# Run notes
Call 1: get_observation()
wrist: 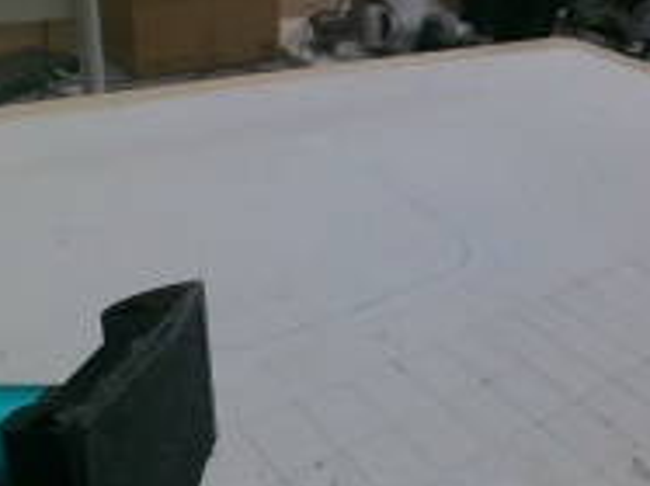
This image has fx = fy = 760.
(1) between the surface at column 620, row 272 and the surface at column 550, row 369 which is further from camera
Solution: The surface at column 620, row 272
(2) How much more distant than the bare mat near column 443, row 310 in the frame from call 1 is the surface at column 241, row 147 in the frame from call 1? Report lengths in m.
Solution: 0.119 meters
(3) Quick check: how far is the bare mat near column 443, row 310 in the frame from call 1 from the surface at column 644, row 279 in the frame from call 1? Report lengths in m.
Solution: 0.097 meters
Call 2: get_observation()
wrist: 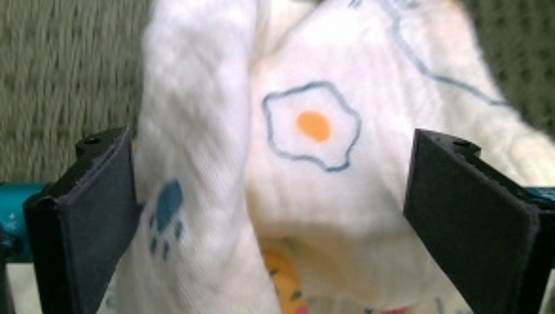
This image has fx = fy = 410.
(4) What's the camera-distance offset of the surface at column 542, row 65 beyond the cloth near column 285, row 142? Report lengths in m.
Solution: 0.041 meters
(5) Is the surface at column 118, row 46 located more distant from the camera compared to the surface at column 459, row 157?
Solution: Yes
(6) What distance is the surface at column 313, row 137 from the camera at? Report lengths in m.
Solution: 0.147 meters
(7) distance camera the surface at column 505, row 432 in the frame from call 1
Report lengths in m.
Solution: 0.226 meters
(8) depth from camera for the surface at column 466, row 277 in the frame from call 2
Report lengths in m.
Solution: 0.084 meters
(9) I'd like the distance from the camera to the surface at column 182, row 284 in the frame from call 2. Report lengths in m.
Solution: 0.098 meters
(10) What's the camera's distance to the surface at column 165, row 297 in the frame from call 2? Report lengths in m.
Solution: 0.099 meters
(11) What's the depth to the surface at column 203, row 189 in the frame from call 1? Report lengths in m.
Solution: 0.358 meters
